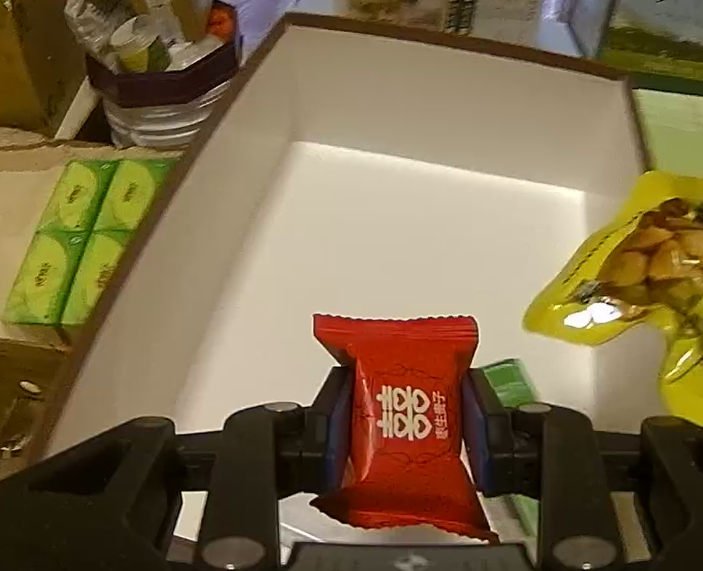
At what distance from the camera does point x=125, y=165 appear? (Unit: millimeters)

709 mm or so.

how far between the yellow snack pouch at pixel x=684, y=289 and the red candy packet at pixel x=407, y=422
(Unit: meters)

The distance is about 0.088 m.

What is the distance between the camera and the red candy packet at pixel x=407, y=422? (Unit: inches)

Its depth is about 4.8 in.

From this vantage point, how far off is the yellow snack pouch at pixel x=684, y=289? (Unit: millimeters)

The camera is 147 mm from the yellow snack pouch at pixel x=684, y=289.

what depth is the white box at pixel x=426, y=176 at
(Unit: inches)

17.3 in, roughly.

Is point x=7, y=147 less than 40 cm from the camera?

No

